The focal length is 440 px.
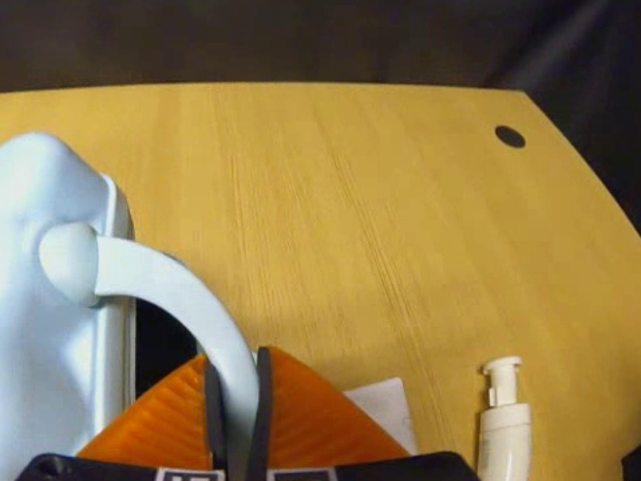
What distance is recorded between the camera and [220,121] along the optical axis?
1.778 feet

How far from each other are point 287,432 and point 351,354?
0.847 feet

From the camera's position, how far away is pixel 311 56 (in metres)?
0.610

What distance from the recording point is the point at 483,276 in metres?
0.422

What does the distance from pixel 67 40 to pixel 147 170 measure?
278 mm

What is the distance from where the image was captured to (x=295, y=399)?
0.378 feet

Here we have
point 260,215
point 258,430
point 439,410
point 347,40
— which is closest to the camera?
point 258,430

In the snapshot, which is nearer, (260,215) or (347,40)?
(260,215)

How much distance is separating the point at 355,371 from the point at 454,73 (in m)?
0.609

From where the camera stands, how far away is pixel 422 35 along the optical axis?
61.0 centimetres

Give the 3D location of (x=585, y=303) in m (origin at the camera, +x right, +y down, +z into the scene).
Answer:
(0.303, 0.093, 0.417)

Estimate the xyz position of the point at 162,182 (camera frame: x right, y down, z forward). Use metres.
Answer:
(-0.179, -0.072, 0.459)

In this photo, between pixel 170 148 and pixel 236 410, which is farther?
pixel 170 148

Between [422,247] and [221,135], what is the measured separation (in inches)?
11.66

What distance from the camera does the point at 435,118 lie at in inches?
23.46

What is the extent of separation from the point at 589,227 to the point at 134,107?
2.162 ft

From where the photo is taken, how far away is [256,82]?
0.633m

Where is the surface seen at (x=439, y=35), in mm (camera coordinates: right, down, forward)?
(213, -370, 616)

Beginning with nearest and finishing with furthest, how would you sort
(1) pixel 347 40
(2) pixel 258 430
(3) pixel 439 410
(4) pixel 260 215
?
(2) pixel 258 430 → (3) pixel 439 410 → (4) pixel 260 215 → (1) pixel 347 40

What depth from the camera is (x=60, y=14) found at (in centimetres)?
43.2

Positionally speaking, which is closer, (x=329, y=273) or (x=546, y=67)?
(x=329, y=273)

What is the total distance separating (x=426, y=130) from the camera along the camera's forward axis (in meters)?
0.571

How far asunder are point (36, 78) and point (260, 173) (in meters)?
0.414
